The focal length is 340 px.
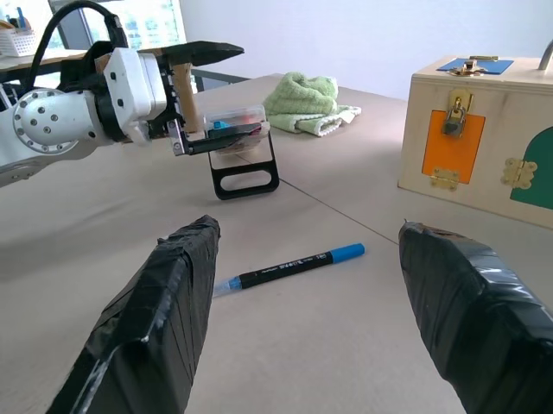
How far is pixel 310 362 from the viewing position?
22.5cm

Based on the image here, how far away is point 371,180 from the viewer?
0.417m

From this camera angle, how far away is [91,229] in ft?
1.240

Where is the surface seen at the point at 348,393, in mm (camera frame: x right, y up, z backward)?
(46, -114, -206)

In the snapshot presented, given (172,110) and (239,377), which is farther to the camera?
(172,110)

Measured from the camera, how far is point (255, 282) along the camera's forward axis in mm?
282

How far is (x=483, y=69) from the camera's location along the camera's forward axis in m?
0.305

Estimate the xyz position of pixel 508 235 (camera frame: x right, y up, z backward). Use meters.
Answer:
(0.218, -0.026, -0.312)

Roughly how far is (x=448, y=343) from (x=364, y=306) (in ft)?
0.649

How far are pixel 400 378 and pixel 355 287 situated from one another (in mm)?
80

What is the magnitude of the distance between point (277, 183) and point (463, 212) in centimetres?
20.0

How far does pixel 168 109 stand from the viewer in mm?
296

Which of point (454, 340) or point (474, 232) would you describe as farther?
point (474, 232)

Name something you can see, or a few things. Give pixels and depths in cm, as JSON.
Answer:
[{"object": "pen holder", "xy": [238, 142], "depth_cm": 38.1}]

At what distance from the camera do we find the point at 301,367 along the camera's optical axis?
8.75 inches

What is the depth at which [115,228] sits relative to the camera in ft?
1.235

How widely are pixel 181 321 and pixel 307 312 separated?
0.684 feet

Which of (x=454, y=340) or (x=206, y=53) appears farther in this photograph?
(x=206, y=53)
